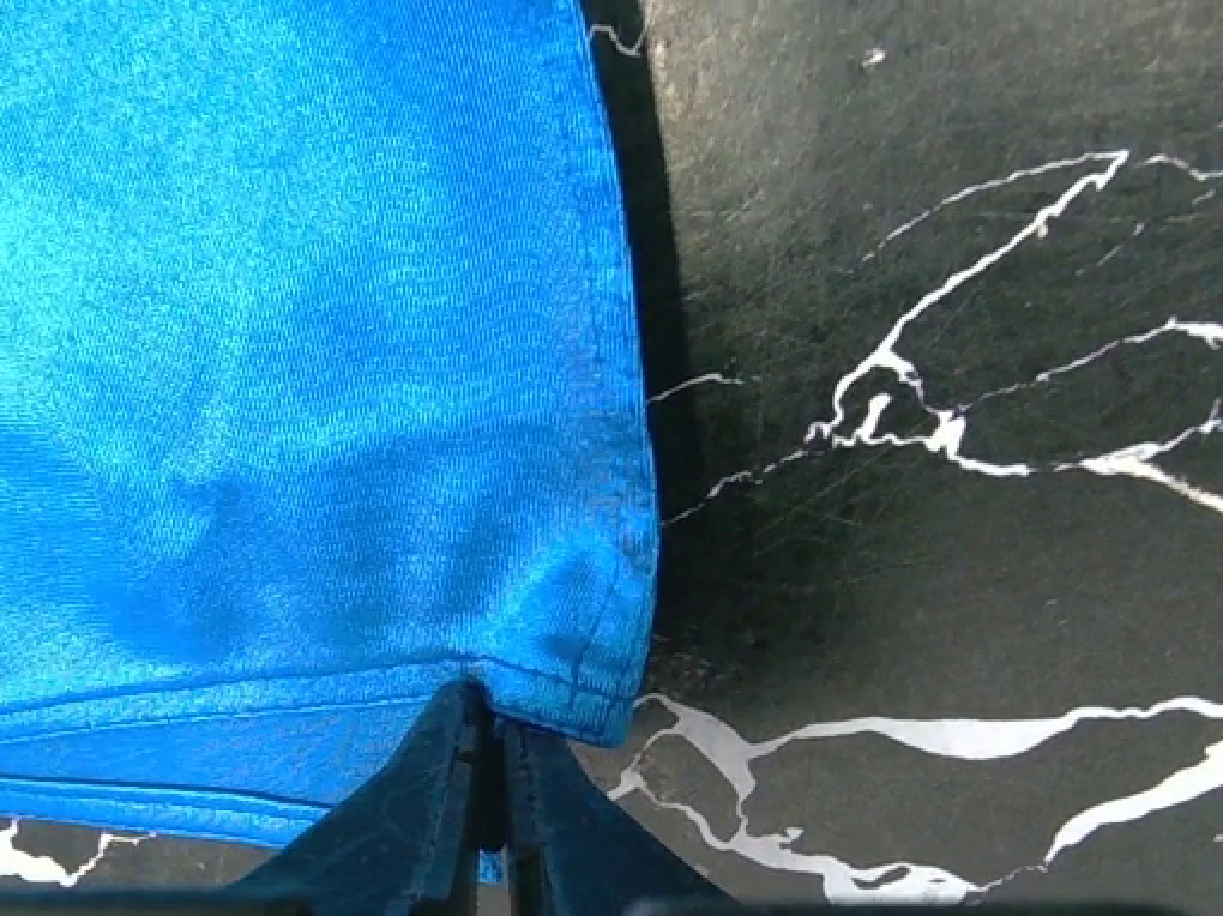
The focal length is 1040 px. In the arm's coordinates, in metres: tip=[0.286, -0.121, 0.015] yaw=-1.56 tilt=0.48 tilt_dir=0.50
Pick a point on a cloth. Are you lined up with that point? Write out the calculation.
Cloth: pixel (80, 430)
Where the gripper would land: (494, 704)
Offset right in the picture ≈ -0.060 m
Offset up in the picture ≈ 0.038 m
Picture right, in the arm's axes = (cos(yaw), sin(yaw)) = (cos(-1.56), sin(-1.56)) = (0.011, -1.000)
Picture up, in the arm's axes = (-sin(yaw), cos(yaw)) = (1.000, 0.011)
Move = offset right * picture right + offset up * picture up = -0.060 * (0.011, -1.000) + 0.038 * (1.000, 0.011) = (0.037, 0.060) m
Goal = tip + move = (0.286, -0.121) + (0.037, 0.060) = (0.323, -0.061) m
Length of the move = sqrt(0.037^2 + 0.060^2) = 0.070 m
Lined up (within 0.02 m)? 0.070 >= 0.02, so no
